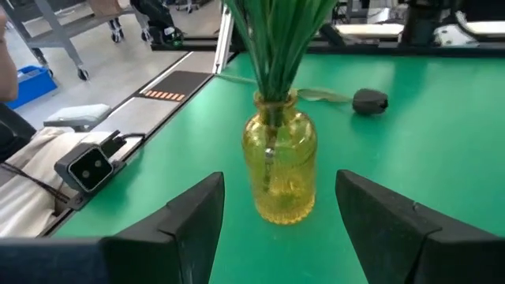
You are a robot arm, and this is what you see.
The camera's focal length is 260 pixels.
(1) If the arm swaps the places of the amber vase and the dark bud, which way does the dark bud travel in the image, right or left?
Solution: Left.
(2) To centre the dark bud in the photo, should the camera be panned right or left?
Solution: Right.
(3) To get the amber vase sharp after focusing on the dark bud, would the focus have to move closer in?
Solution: Yes.
